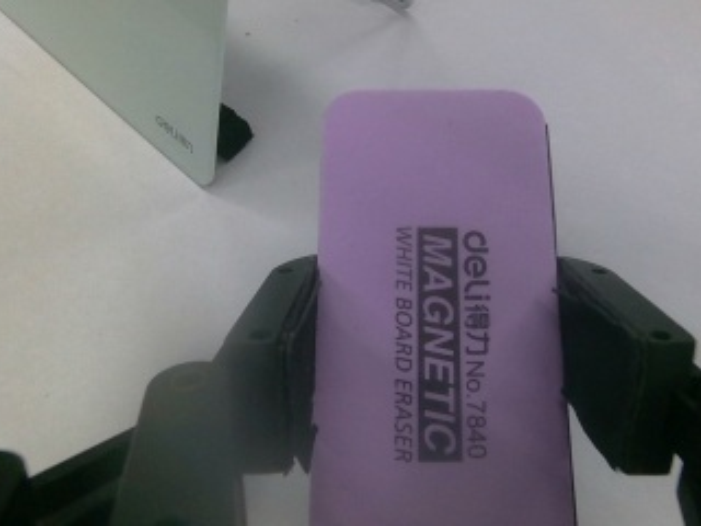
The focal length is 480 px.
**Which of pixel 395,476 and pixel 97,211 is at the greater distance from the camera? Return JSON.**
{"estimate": "pixel 97,211"}

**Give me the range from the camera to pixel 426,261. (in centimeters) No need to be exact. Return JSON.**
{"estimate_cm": 8}

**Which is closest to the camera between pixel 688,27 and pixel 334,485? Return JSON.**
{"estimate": "pixel 334,485"}

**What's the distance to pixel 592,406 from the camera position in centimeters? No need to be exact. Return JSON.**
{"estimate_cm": 7}

